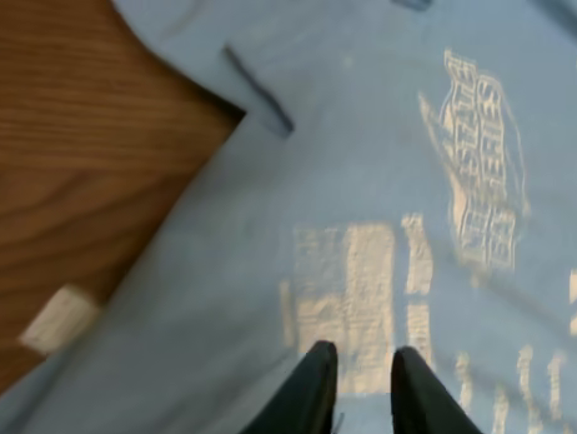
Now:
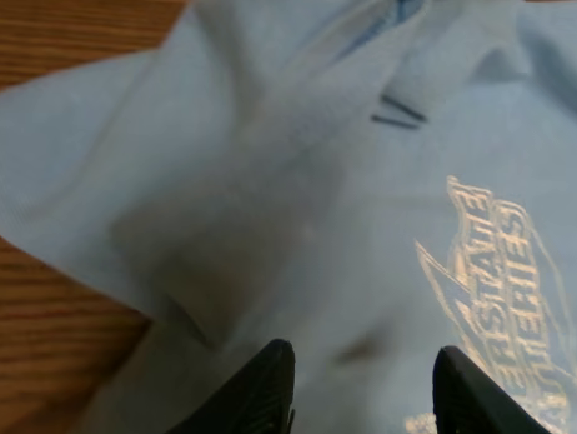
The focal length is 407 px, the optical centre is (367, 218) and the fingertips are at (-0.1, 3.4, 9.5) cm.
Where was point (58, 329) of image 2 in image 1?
[168, 130]
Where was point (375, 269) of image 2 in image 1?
[387, 111]
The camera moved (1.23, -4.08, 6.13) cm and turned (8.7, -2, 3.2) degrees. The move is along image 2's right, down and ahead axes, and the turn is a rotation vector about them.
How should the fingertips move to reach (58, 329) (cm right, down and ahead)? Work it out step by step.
Match in image 1: (168, 130)
Lens distortion: small
Without the rotation = (168, 130) rotated by (-8.7, 2, -3.2) degrees = (186, 204)
Disparity in x = 186 - 58 = 128 px
Pixels from centre = 186 - 367 = -181 px
Depth = (focal length × move right - pixels from centre × move ahead) / disparity = (407 × 1.23 - (-181) × 6.13) / 128 = (500.61 - (-1109.53)) / 128 = 1610.14 / 128 = 12.6 cm
Right of the camera = (x - centre x) × depth / focal length = (58 - 367) × 12.6 / 407 = -9.6 cm
Down from the camera = (y - centre y) × depth / focal length = (329 - 218) × 12.6 / 407 = 3.4 cm
From the fingertips = (right, down, depth) - fingertips = (-9.6, 3.4, 12.6) - (-0.1, 3.4, 9.5) = (-9.5, 0.0, 3.1) cm
Between the fingers? no
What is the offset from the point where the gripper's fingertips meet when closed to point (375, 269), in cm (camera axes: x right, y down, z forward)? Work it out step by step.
Match in image 1: (387, 111)
Lens distortion: small
Without the rotation = (387, 111) rotated by (-8.7, 2, -3.2) degrees = (396, 174)
Disparity in y = 174 - 269 = -95 px
Pixels from centre = 174 - 218 = -44 px
Depth = (focal length × move down - pixels from centre × move ahead) / disparity = (407 × (-4.08) - (-44) × 6.13) / (-95) = (-1660.56 - (-269.72)) / (-95) = -1390.84 / (-95) = 14.6 cm
Right of the camera = (x - centre x) × depth / focal length = (375 - 367) × 14.6 / 407 = 0.3 cm
Down from the camera = (y - centre y) × depth / focal length = (269 - 218) × 14.6 / 407 = 1.8 cm
From the fingertips = (right, down, depth) - fingertips = (0.3, 1.8, 14.6) - (-0.1, 3.4, 9.5) = (0.4, -1.6, 5.1) cm
Between the fingers? no
